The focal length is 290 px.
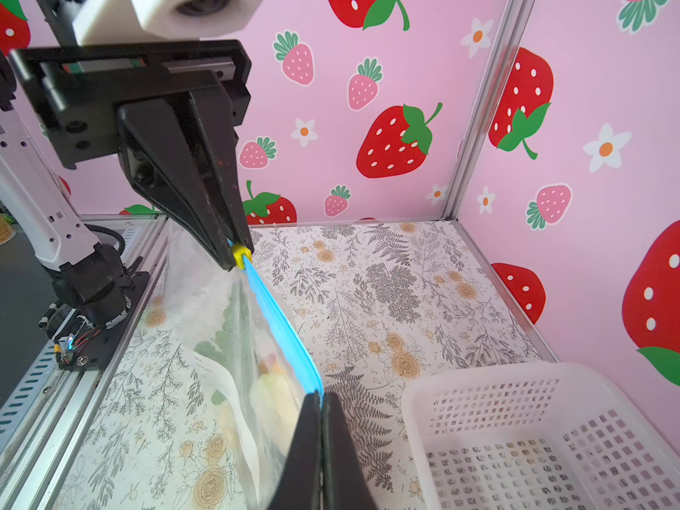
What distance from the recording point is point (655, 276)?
39.2 centimetres

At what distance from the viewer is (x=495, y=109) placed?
653mm

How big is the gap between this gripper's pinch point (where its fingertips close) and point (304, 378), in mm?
11

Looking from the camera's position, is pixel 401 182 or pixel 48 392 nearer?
pixel 48 392

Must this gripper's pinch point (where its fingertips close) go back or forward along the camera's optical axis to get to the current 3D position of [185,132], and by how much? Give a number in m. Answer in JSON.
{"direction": "forward", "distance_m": 0.048}

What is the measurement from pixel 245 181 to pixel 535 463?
725mm

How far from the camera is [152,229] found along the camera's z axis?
0.688m

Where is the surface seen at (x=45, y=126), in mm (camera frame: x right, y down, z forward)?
(-129, -53, 116)

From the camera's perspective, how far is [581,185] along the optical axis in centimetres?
47.9

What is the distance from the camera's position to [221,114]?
14.2cm

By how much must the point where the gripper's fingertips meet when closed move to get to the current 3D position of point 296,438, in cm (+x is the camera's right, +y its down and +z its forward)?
(-0.5, -0.4, -2.2)

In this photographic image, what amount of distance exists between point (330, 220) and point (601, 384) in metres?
0.615

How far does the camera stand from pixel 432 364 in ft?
1.597

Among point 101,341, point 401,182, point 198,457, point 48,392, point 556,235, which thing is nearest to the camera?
point 198,457

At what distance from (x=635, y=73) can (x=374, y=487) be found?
0.608 meters

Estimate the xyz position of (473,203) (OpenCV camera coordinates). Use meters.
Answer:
(0.337, -0.124, 0.750)

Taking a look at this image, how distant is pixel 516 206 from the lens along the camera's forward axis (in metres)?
0.612

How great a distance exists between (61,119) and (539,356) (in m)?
0.640

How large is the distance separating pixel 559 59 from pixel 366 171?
0.401 metres

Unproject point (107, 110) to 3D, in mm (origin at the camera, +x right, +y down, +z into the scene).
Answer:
(-100, -58, 115)

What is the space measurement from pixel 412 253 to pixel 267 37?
1.705 feet

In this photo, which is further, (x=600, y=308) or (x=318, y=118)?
(x=318, y=118)

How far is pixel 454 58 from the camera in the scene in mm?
605

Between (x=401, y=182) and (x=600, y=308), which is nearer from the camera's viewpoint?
(x=600, y=308)

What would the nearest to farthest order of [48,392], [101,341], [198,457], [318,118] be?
[198,457], [48,392], [101,341], [318,118]

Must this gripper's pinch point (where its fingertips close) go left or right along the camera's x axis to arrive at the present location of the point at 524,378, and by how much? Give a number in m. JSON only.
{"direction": "right", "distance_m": 0.233}

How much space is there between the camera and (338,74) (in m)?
0.591
